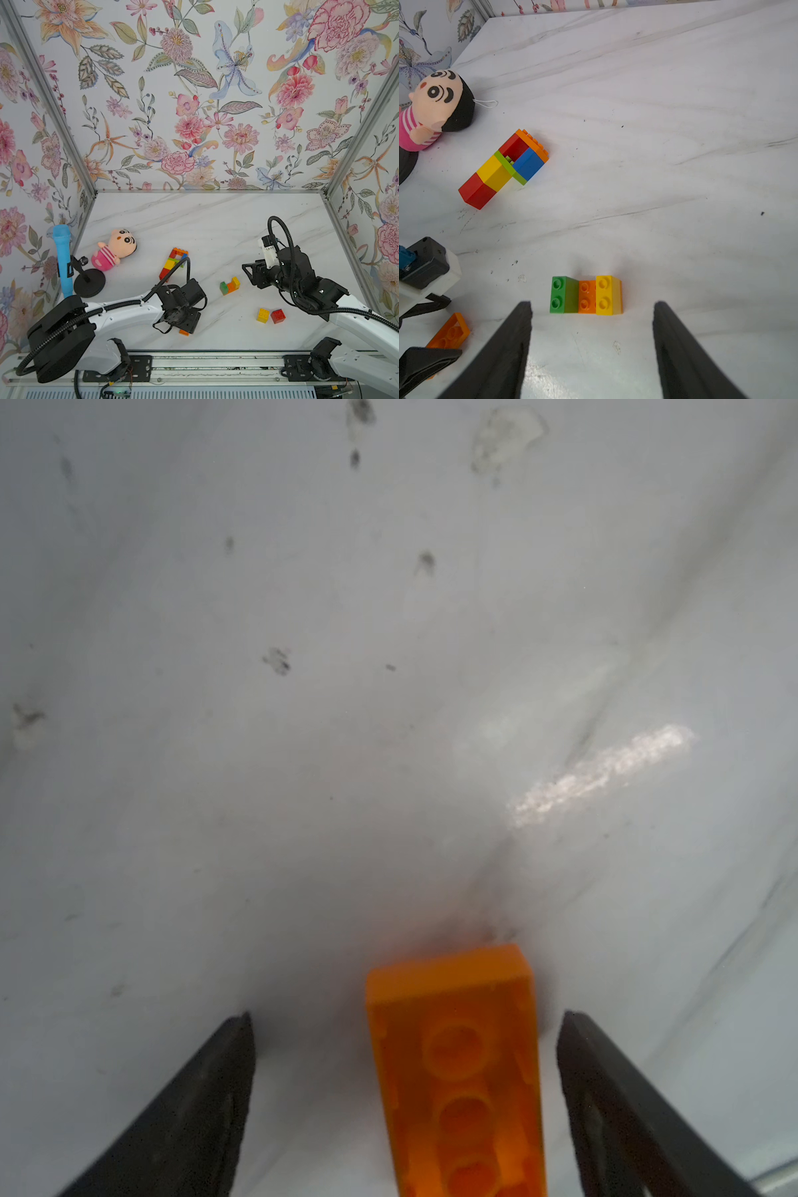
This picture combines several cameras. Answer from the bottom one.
Q: Which side of the fingers is the long orange brick near [457, 1075] on, and how far over?
A: right 0.9 centimetres
Q: Depth reading at the long orange brick near [457, 1075]?
A: 8.2 centimetres
